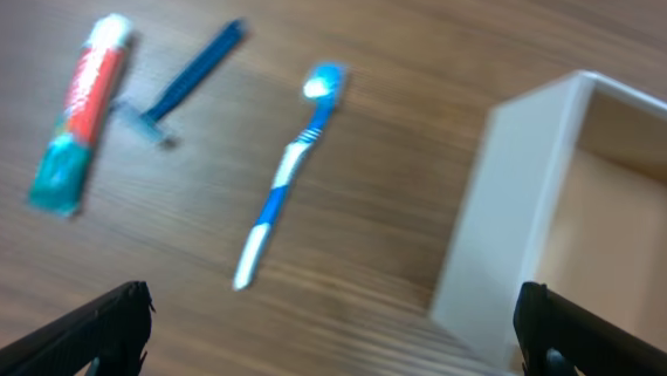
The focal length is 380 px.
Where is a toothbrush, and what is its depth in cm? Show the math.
Position in the image: (325, 81)
Opposite edges: (233, 286), (334, 62)
Size in pixels = √((334 − 233)² + (286 − 62)²) = 246 px
Physical size ≈ 19.1 cm
Distance from the camera = focal length × physical size ÷ size in pixels = 380 × 19.1 ÷ 246 = 29.5 cm
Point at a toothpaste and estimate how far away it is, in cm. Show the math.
Position in the image: (55, 195)
Opposite edges: (50, 211), (115, 14)
Size in pixels = √((115 − 50)² + (211 − 14)²) = 207 px
Physical size ≈ 15.0 cm
Distance from the camera = focal length × physical size ÷ size in pixels = 380 × 15.0 ÷ 207 = 27.5 cm
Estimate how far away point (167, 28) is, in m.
0.30
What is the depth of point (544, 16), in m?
0.34
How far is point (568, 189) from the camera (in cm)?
33.1
